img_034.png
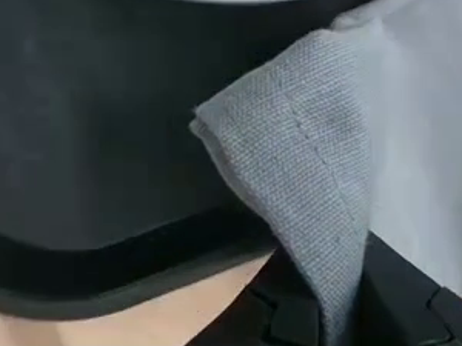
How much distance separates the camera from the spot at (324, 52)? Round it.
The distance between the lens and the spot at (324, 52) is 10 cm.
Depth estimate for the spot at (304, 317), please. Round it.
The spot at (304, 317) lies at roughly 7 cm from the camera.
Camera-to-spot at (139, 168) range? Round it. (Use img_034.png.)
Seen from the camera, the spot at (139, 168) lies at a depth of 21 cm.
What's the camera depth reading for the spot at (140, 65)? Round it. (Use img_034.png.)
The spot at (140, 65) appears at a camera distance of 21 cm.
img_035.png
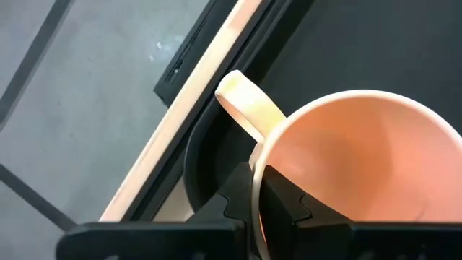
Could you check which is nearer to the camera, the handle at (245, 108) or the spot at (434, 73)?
Looking at the handle at (245, 108) and the spot at (434, 73), the camera sits closer to the handle at (245, 108).
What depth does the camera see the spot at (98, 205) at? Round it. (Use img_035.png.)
Relative to the camera, the spot at (98, 205) sits at a depth of 117 cm.
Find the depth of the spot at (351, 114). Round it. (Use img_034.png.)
The z-distance from the camera to the spot at (351, 114) is 10 cm.
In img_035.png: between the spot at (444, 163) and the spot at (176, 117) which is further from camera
Given the spot at (444, 163) and the spot at (176, 117), the farther one from the lens is the spot at (176, 117).
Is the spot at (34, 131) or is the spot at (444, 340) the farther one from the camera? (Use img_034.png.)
Checking the spot at (34, 131) against the spot at (444, 340), the farther from the camera turns out to be the spot at (34, 131).
